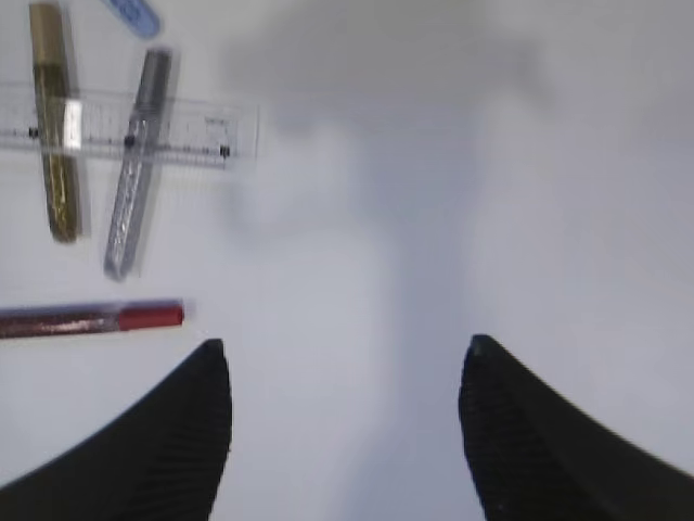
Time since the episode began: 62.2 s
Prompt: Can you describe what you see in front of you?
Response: I'm looking at a pale, smooth surface with a clear ruler lying across a gold pen and a silver-grey pen at the upper left. A red pen lies below them, and part of a blue object shows at the top edge. My two dark gripper fingers are visible at the bottom, and most of the surface is empty.

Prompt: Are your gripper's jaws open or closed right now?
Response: They are open, with a wide gap between them.

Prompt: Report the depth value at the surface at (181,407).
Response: 0.087 meters

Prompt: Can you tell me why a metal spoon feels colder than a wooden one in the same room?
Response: Metal conducts heat away from your hand faster than wood does.

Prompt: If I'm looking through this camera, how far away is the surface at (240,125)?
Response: 0.297 meters

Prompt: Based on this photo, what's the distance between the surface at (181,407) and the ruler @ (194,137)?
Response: 0.232 meters

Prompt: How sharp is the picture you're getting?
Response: Rather soft and slightly blurry.

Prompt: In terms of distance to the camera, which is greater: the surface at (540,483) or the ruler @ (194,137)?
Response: The ruler @ (194,137)

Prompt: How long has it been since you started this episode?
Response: 62.2 seconds.

